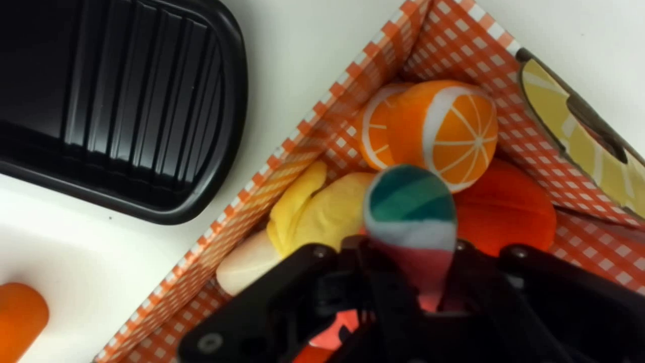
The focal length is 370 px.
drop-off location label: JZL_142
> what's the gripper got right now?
A green, white and red plush.
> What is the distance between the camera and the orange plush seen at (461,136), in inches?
It's 6.3 inches away.
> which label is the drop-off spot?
The drop-off label is JZL_142.
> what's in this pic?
A black gripper holds a green, white and red plush over an orange-and-white checkered fabric container of colorful soft toys, with a black ridged tray beside it on a white surface.
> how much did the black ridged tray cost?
Can't tell from the photo.
